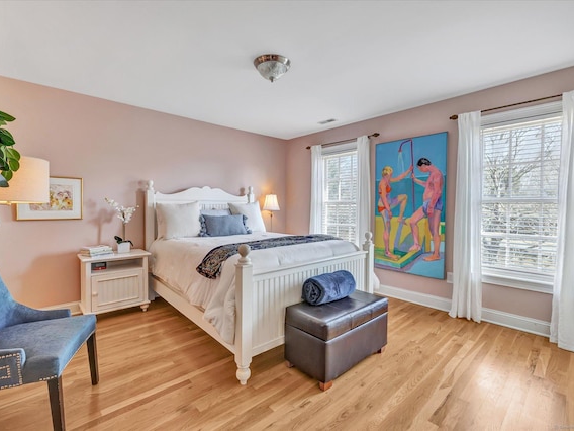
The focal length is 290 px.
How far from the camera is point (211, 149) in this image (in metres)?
4.21

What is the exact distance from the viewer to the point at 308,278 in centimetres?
226

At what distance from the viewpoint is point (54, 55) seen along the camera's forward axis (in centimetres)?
232

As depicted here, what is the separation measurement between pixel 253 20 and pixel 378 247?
3.04 meters

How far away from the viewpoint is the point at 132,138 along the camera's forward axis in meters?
3.47

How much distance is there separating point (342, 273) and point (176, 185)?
8.62ft

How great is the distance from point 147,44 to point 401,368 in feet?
10.2

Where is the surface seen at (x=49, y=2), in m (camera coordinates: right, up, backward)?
(-1.45, 1.29, -1.73)

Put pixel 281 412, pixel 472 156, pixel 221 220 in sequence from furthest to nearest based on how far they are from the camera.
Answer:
1. pixel 221 220
2. pixel 472 156
3. pixel 281 412

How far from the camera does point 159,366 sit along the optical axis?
2139 mm

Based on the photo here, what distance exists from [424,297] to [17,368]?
364cm

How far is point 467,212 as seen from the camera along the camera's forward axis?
304 centimetres

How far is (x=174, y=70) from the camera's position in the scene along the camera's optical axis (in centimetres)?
259

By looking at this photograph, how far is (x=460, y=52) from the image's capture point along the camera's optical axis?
2286 mm

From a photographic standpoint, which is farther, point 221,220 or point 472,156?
point 221,220

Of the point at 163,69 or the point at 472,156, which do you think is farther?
the point at 472,156

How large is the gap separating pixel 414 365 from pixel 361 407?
687 mm

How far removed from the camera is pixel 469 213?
3036 millimetres

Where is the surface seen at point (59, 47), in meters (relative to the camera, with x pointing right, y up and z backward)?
(-1.77, 1.31, -2.20)

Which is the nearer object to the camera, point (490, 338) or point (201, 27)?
point (201, 27)

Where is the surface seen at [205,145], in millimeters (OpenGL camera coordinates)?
(-1185, 1021, -4139)

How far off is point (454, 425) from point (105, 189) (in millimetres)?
3777

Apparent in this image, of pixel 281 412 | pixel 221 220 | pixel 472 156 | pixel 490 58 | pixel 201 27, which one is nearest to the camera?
pixel 281 412
